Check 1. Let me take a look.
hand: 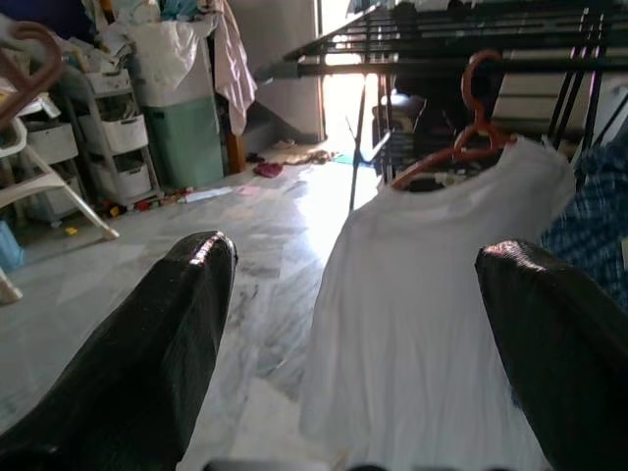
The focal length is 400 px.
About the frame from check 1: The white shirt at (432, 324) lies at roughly 0.541 meters from the camera.
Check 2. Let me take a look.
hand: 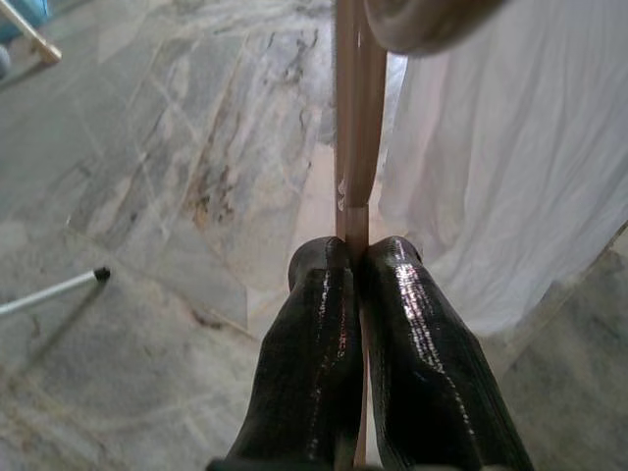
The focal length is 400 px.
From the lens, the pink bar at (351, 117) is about 0.079 meters away.
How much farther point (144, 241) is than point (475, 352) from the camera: 0.905 meters.
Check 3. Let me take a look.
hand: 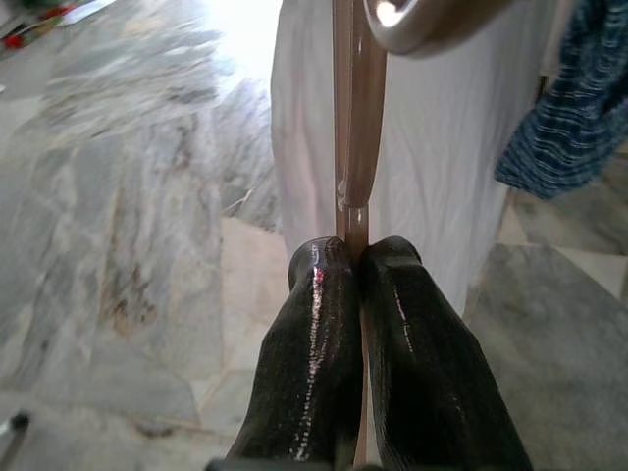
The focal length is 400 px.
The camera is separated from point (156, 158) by 1.205 meters.
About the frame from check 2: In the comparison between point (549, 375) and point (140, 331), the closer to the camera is point (549, 375).
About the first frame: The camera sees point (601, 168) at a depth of 0.430 meters.
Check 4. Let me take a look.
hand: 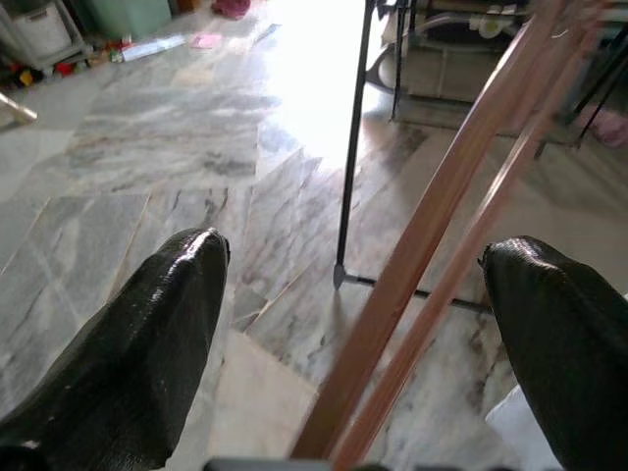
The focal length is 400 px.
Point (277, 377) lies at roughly 0.801 meters from the camera.
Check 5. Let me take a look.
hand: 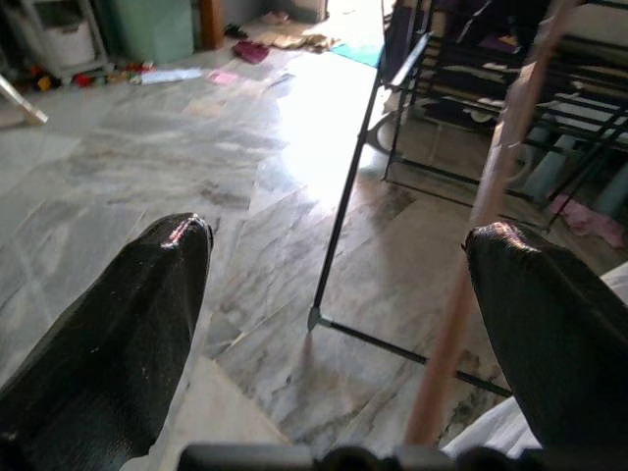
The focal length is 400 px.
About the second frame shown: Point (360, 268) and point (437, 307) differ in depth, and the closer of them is point (437, 307).
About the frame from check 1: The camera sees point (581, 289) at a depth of 0.072 meters.
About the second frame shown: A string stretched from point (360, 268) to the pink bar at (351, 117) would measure 0.033 meters.
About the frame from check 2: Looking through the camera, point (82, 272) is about 0.960 meters away.
